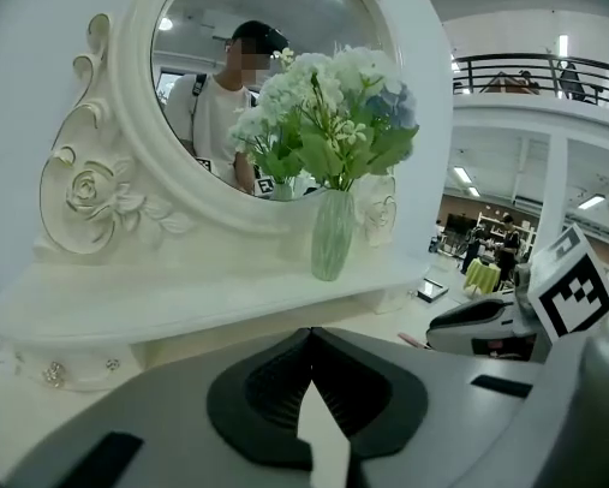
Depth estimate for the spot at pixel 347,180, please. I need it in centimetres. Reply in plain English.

Along the camera's viewing axis, the spot at pixel 347,180 is 21.7 cm out.

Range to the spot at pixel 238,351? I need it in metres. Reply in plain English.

The spot at pixel 238,351 sits 0.078 m from the camera.

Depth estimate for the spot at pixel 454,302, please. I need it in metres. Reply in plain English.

In camera coordinates, the spot at pixel 454,302 has a depth of 0.429 m.

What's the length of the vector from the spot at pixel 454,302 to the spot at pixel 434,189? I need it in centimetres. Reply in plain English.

The distance from the spot at pixel 454,302 to the spot at pixel 434,189 is 50.7 cm.

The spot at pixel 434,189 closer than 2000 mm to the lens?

Yes

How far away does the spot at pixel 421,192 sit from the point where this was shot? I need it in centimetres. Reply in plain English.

Seen from the camera, the spot at pixel 421,192 lies at a depth of 57.9 cm.

